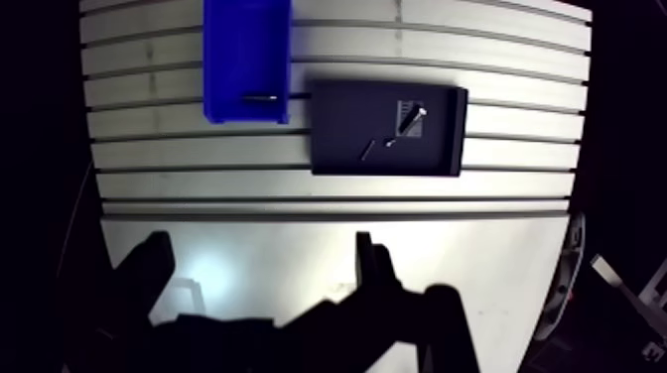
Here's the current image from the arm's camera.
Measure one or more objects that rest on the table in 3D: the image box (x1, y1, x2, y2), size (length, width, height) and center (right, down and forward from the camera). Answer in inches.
black tray: [310, 80, 467, 176], [8.2, 5.0, 1.0], [2.9, -3.0, 20.1] in

